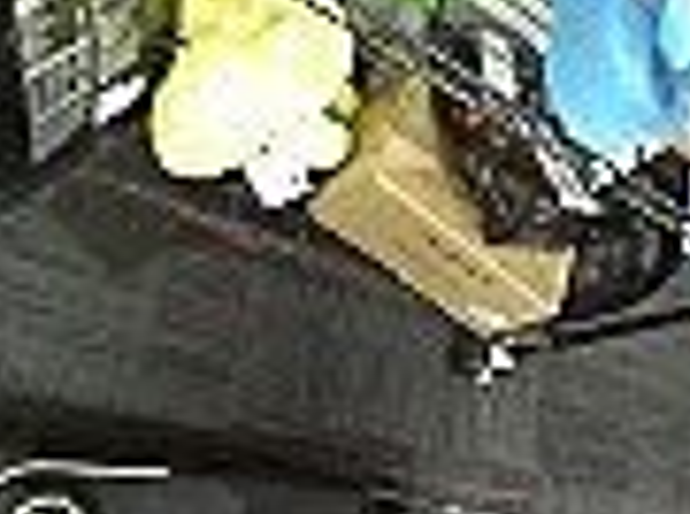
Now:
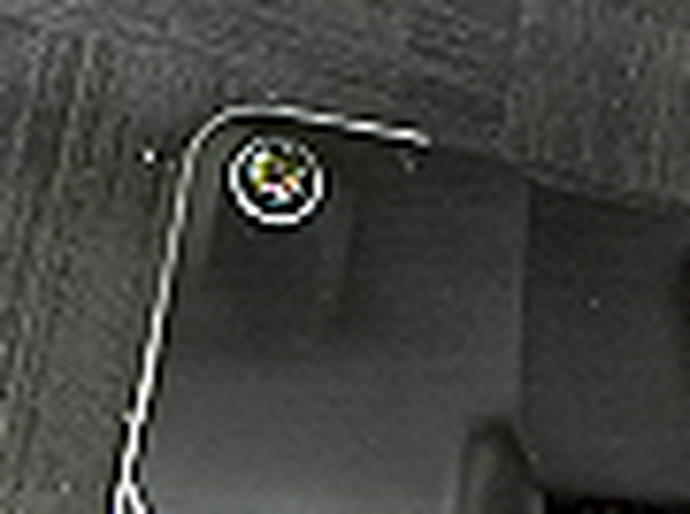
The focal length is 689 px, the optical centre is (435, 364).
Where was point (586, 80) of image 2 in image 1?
[298, 343]
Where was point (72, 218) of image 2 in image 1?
out of view
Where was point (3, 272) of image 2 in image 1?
out of view
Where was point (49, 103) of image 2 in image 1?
out of view
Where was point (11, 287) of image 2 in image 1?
out of view
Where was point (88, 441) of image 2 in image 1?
out of view
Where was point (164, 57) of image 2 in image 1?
out of view
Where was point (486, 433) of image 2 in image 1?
out of view
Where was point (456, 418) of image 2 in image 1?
out of view
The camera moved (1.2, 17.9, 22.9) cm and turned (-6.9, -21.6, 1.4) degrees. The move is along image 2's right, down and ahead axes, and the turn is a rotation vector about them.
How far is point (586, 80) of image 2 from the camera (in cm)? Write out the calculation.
Same point in image 1: (298, 343)
Lens distortion: small
With the camera's turn undone = (298, 343) rotated by (6.9, 21.6, -1.4) degrees = (560, 259)
Shift in y = 259 - 80 = 179 px
Pixels from centre = 259 - 364 = -105 px
Depth = (focal length × move down - pixels from centre × move ahead) / shift = (689 × 17.9 - (-105) × 22.9) / 179 = (12333.1 - (-2404.5)) / 179 = 14737.6 / 179 = 82.3 cm
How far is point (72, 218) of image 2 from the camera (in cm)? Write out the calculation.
Same point in image 1: out of view, so can't triangulate
Depth ≈ 64.4 cm
